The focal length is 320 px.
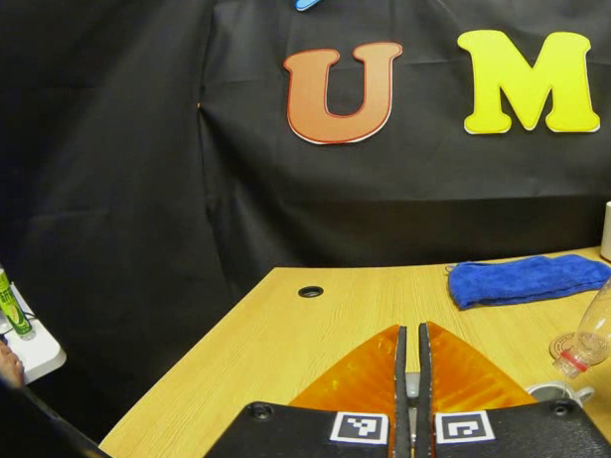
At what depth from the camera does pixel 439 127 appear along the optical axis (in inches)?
23.86

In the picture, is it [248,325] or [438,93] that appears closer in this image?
[248,325]

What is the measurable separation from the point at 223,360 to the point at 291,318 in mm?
158

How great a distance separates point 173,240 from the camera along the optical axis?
74.4cm

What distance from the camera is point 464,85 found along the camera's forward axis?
1.847 feet

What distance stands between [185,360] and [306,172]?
20.34 inches

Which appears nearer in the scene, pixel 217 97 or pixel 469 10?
pixel 469 10

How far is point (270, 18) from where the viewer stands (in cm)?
69.2

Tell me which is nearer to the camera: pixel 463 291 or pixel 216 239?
pixel 463 291

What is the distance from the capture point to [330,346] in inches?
17.26

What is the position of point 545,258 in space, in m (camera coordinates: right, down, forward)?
(0.475, 0.084, 0.506)

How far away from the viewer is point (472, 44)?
526 millimetres

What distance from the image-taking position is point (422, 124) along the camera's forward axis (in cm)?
62.0

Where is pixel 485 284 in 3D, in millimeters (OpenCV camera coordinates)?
(304, 119, 482)

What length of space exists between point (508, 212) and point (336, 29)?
662mm

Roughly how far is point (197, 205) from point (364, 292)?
1.576 ft

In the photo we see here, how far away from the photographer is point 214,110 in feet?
2.517

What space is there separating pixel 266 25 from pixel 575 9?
819mm

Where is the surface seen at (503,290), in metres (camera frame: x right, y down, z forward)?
(0.322, 0.129, 0.452)

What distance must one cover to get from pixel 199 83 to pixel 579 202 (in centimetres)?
101.3

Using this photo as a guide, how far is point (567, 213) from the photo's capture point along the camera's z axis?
52.4 centimetres
